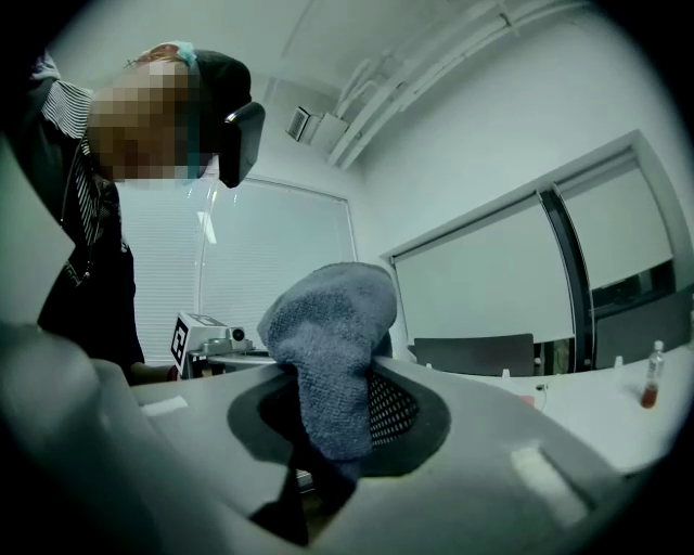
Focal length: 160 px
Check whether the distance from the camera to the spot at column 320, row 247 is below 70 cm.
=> no
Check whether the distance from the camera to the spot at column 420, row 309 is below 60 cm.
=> no
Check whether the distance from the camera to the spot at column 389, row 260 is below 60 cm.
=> no
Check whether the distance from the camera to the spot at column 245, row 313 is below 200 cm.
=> yes
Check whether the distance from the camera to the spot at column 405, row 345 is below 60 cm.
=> no
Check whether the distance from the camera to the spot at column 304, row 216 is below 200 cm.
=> yes
